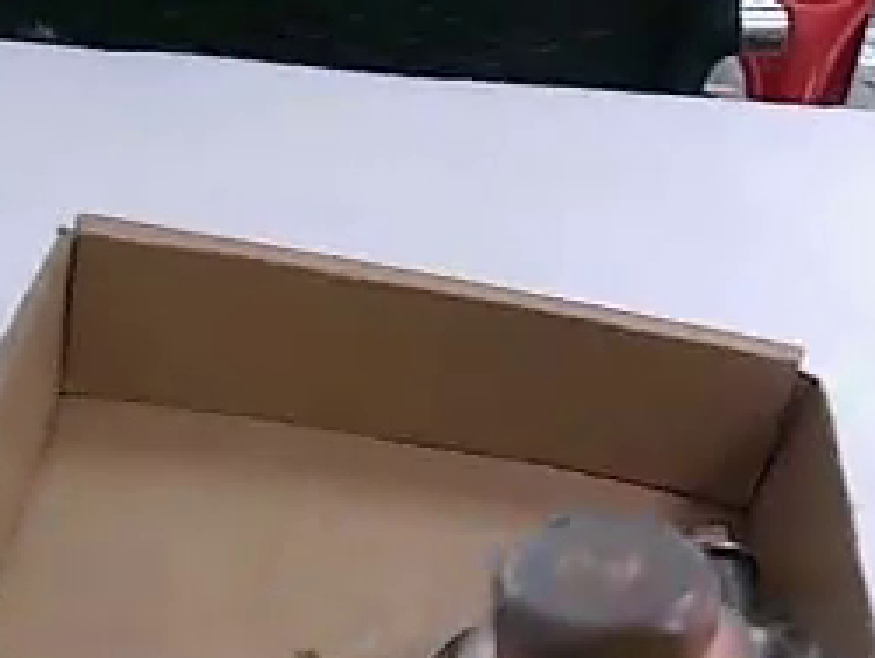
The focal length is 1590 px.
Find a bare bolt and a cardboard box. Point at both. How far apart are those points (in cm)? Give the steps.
Bare bolt: pixel (610, 603), depth ≈ 11.2 cm
Cardboard box: pixel (243, 470), depth ≈ 34.9 cm
Offset in the image plane ≈ 8.5 cm
Depth offset = 34.9 − 11.2 = 23.7 cm
Distance = √(offset in the image plane² + depth offset²) = √(8.5² + 23.7²) = 25.2 cm
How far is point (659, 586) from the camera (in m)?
0.114
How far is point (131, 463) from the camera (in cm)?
34.2
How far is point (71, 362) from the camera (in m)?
0.347
